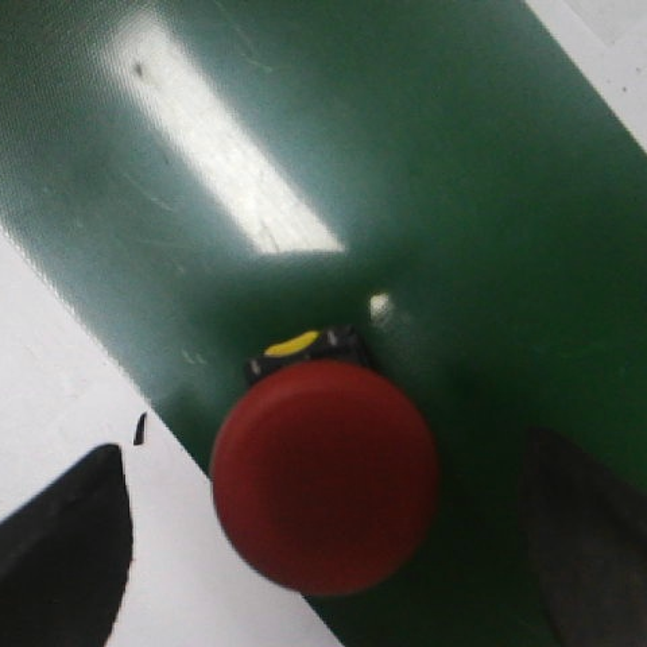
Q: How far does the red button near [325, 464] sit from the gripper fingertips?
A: 0.005 meters
